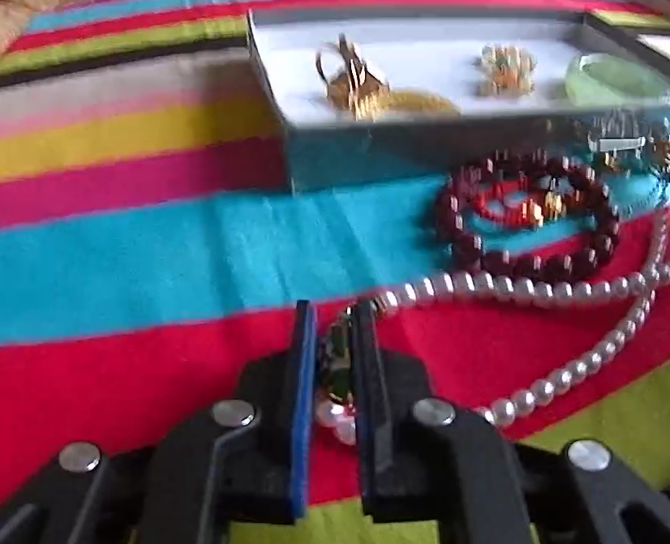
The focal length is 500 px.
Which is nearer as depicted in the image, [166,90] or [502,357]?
[502,357]

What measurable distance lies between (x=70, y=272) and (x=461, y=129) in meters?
0.170

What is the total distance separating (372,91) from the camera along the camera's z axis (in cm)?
24.9

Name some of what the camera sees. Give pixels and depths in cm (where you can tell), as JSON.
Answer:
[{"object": "white pearl necklace", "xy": [580, 289]}, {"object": "grey tray", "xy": [377, 147], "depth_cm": 20.1}]

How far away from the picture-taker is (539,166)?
211mm

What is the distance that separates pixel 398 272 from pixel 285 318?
4.4cm

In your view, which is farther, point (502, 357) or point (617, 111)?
point (617, 111)

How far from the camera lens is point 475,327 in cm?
16.0

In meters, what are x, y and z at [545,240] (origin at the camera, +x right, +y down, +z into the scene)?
(0.085, -0.011, 0.190)

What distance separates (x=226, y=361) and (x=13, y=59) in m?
0.378

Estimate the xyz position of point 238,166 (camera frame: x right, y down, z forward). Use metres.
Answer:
(-0.044, -0.048, 0.224)

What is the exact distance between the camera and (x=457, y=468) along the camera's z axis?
0.069 m

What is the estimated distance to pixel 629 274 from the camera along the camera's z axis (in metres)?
0.176

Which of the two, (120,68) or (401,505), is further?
(120,68)

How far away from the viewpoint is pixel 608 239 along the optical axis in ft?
0.580

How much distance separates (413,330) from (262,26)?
0.249 meters

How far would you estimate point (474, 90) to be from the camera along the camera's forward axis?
0.282 meters

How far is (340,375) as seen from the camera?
0.427 feet
